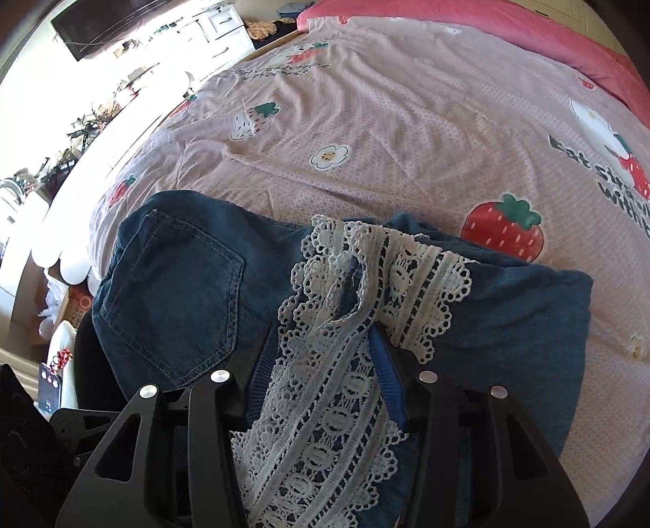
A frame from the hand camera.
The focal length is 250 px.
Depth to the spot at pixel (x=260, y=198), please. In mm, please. About 197mm
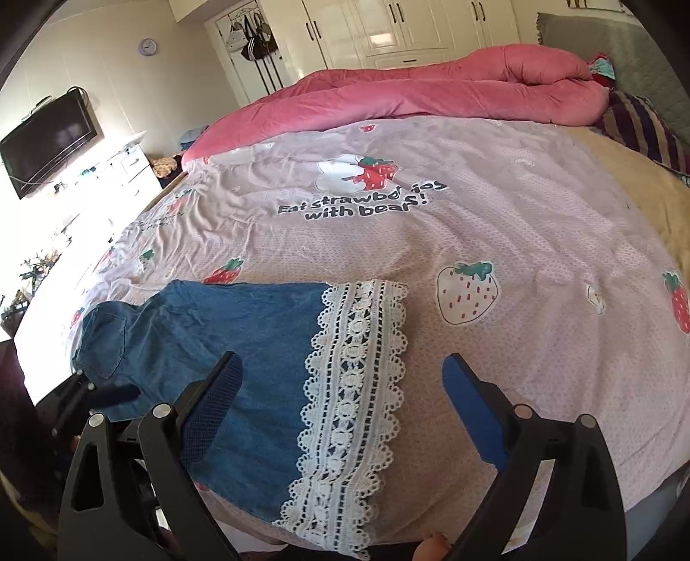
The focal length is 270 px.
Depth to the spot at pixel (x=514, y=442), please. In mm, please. About 53mm
